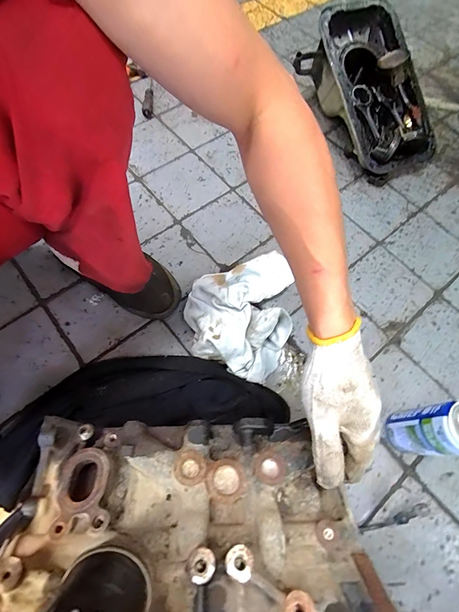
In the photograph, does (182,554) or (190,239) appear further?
(190,239)

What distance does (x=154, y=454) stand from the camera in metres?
0.343

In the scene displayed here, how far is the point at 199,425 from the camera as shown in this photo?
0.369 meters

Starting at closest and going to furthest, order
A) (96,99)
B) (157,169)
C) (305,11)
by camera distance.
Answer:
(96,99) < (157,169) < (305,11)

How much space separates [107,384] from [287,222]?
37.9 centimetres

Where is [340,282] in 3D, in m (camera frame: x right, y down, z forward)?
(0.108, -0.023, 0.306)

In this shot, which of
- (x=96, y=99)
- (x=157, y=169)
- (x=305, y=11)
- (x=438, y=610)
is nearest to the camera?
(x=96, y=99)

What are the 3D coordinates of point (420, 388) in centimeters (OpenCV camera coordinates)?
(33.6, 14.5, 55.0)

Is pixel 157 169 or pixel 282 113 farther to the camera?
pixel 157 169

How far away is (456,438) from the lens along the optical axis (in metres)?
0.373

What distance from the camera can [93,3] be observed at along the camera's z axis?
0.184 meters

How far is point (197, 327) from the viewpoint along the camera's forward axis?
0.533m

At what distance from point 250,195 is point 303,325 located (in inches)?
12.89

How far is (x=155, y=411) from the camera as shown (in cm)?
48.4

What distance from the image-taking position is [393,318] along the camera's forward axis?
60.3 centimetres

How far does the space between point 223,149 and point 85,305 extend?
494 mm

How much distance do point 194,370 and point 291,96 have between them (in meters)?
0.392

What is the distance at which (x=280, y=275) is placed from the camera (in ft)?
2.028

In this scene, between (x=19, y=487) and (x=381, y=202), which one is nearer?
(x=19, y=487)

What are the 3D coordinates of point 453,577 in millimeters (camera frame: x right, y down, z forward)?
(317, 384, 442)

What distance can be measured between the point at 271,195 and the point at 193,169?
19.69 inches

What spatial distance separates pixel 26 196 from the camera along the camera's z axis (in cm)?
26.0

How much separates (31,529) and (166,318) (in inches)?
13.81
